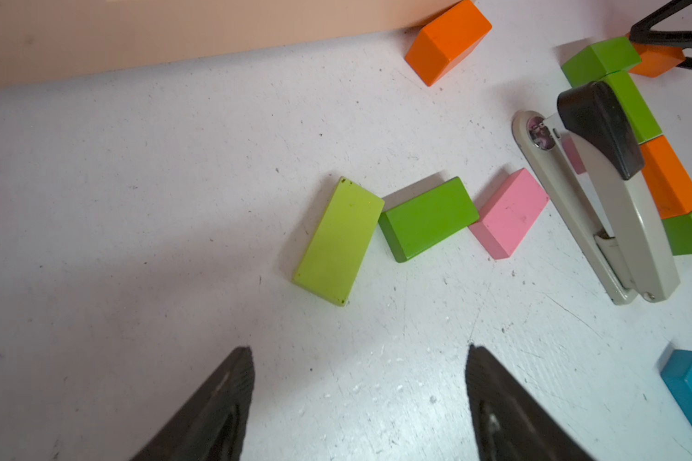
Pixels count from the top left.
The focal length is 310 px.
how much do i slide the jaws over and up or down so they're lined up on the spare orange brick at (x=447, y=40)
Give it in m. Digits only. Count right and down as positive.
0.062, -0.078
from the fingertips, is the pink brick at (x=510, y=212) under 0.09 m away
Nope
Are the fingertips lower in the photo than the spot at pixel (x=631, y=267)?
Yep
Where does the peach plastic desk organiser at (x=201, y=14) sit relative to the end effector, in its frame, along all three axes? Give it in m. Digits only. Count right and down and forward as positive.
-0.078, -0.092, 0.113
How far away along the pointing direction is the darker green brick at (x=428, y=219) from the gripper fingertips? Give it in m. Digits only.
0.095
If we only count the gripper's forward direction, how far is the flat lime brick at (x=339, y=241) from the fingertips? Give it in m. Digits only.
0.073
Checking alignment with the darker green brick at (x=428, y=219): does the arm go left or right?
right
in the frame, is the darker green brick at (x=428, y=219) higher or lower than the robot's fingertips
Higher
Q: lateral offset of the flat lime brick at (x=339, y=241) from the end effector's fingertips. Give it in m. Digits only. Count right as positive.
-0.010
